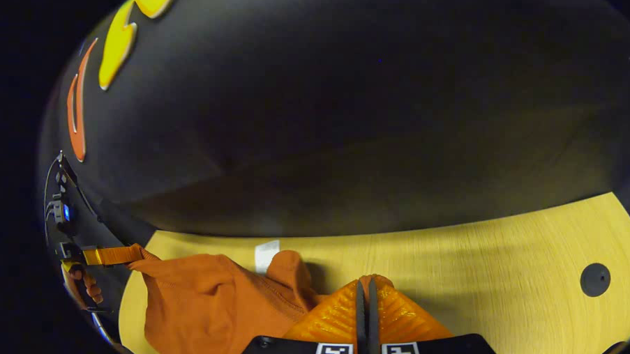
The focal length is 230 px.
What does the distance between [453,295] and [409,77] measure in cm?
24.0

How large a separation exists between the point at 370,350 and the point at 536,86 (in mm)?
193

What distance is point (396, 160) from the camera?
16.0cm

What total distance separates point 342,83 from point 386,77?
25mm

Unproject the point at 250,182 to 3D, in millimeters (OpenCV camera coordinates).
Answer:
(-65, 6, 216)

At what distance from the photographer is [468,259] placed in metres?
0.20

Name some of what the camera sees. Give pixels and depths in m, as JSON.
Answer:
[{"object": "pale wooden worktop", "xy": [512, 293], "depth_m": 0.133}]

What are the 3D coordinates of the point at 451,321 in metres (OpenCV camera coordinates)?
(0.128, 0.170, 0.150)

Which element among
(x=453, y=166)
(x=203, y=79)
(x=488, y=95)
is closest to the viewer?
(x=488, y=95)

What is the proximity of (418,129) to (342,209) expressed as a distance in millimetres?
135

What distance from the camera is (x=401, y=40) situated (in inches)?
3.40

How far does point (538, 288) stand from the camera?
0.12 metres

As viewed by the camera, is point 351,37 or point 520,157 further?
point 520,157

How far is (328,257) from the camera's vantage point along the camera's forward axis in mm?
292

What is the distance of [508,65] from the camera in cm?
7.6

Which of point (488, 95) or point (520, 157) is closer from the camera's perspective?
point (488, 95)

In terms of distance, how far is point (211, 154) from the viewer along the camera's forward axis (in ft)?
0.61

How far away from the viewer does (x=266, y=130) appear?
6.12 inches
